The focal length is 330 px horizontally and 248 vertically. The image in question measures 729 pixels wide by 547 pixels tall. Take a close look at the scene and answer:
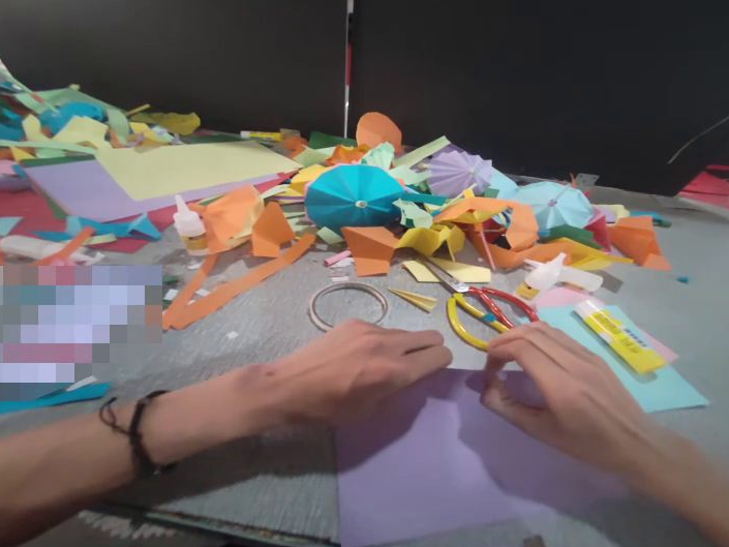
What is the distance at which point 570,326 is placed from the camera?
1.265ft

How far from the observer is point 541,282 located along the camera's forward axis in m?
0.371

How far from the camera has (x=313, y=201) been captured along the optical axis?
0.439 meters

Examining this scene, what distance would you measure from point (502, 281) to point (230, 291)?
0.339 meters

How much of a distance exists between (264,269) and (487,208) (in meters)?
0.301

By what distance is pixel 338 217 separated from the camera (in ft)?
1.467

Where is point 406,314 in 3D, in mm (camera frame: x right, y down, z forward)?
(48, 61, 379)

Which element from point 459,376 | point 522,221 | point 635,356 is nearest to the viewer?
point 459,376

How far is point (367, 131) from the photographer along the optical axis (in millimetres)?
649

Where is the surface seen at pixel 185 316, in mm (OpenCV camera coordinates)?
(-180, 57, 361)

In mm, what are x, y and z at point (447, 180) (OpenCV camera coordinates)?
(135, -200, 517)

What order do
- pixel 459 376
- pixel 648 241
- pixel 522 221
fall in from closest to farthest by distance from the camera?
pixel 459 376, pixel 522 221, pixel 648 241

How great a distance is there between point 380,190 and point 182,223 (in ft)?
0.806

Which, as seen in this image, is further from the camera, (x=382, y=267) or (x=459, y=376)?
(x=382, y=267)

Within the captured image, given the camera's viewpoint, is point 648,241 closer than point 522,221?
No

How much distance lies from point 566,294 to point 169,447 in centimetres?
43.8

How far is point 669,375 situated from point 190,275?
541 mm

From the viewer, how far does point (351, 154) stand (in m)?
0.555

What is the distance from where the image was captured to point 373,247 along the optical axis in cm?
43.7

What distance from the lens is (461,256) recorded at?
475mm

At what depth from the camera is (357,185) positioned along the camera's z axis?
436mm

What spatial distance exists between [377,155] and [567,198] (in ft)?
1.063

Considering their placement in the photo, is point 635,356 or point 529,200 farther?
point 529,200
